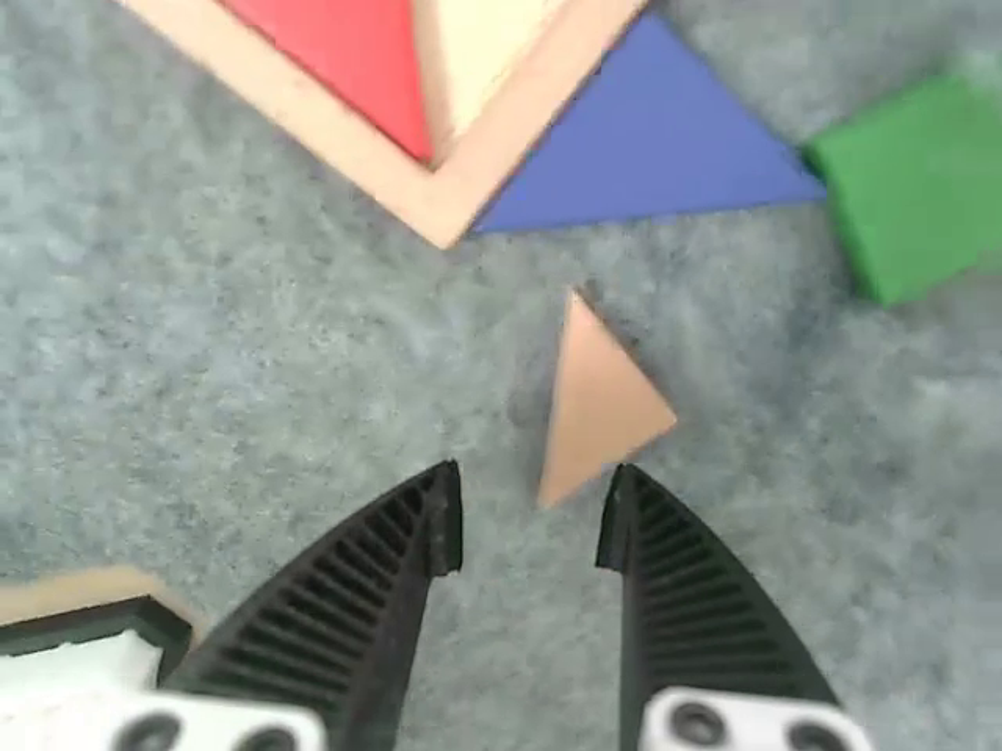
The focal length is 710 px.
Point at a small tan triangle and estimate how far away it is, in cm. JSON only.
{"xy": [598, 404], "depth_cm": 14.9}
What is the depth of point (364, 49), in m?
0.119
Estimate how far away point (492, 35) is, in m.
0.122
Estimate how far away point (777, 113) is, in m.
0.132
